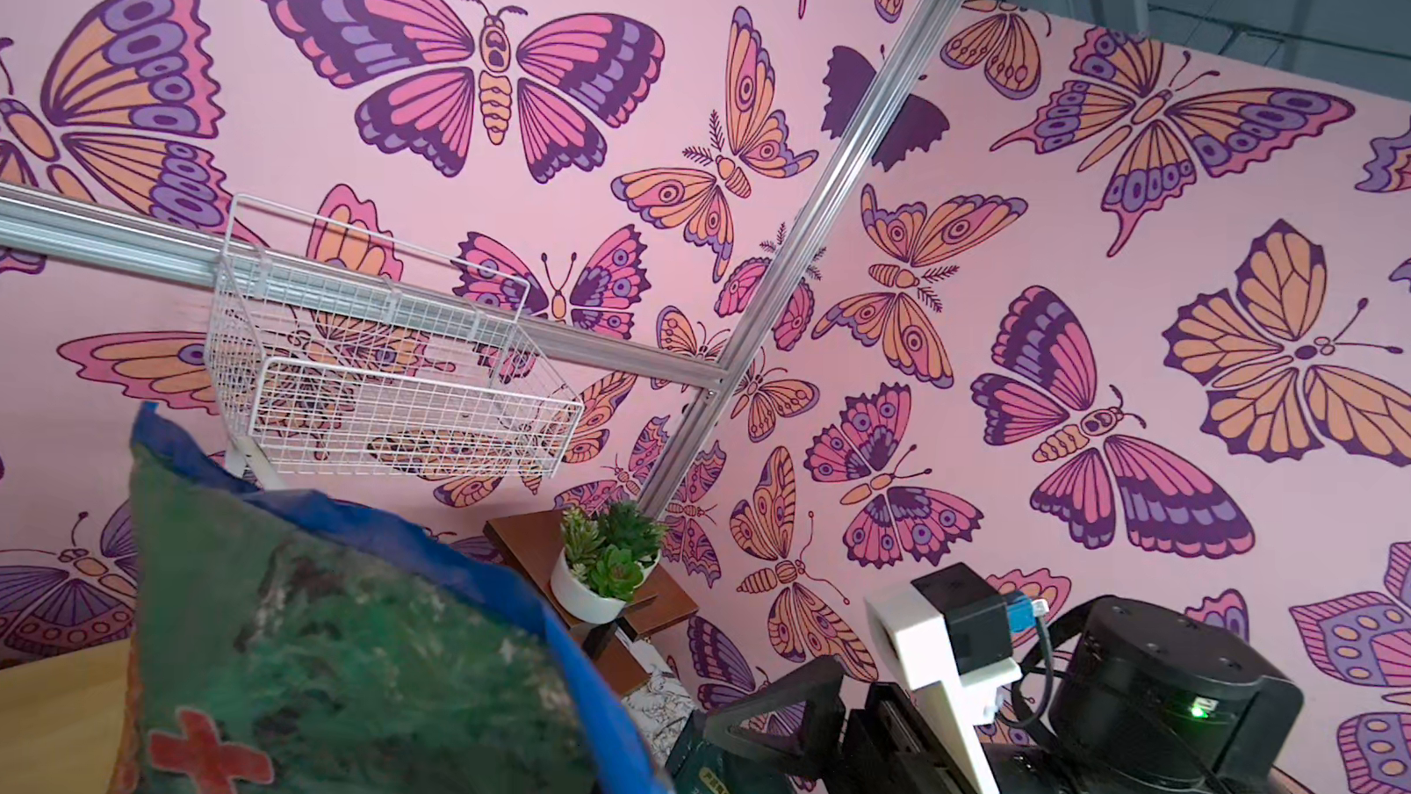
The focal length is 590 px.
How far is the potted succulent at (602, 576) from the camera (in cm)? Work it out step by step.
Physical size ~ 12.1 cm
Edges: (594, 622), (617, 502)
Apparent size = sqrt((617 - 594)**2 + (622 - 502)**2) = 122 px
Depth = focal length * physical size / apparent size = 590 * 12.1 / 122 = 58.5 cm
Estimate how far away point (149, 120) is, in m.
0.39
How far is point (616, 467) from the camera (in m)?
0.94
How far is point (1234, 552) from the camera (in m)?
0.56
